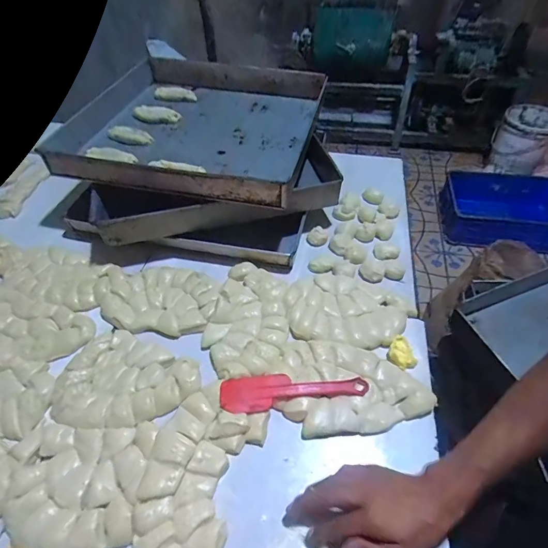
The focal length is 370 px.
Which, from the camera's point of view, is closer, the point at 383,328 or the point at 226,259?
the point at 383,328

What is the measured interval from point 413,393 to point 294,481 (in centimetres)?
20.0

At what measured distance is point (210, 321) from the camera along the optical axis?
58.6cm

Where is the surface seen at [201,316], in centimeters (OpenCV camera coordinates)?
(-11.6, 6.9, 59.1)

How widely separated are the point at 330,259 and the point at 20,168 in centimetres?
77.1

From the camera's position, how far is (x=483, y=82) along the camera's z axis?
2.292 meters

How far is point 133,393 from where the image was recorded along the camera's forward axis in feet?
1.655

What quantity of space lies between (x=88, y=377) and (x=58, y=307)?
15.5 cm

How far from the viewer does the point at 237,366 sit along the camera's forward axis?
1.752ft

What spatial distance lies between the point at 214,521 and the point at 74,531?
0.154m

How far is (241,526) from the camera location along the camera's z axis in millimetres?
410

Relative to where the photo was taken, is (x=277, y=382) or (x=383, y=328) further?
(x=383, y=328)

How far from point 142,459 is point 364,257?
0.478 meters

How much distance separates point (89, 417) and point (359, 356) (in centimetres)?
38.1

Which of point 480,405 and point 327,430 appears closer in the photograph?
point 327,430

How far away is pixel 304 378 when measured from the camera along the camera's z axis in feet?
1.704

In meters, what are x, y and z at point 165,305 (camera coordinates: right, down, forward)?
(-0.183, 0.053, 0.615)

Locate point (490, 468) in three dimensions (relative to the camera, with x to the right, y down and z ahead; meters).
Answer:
(0.219, 0.197, 0.370)

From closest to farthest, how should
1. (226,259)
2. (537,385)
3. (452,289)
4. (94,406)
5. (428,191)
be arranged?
(537,385), (94,406), (226,259), (452,289), (428,191)

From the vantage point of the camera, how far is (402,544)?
1.180ft

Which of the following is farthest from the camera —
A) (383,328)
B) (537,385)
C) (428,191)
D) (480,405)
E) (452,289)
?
(428,191)

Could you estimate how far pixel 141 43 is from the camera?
7.073 feet

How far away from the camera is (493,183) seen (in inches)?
79.92
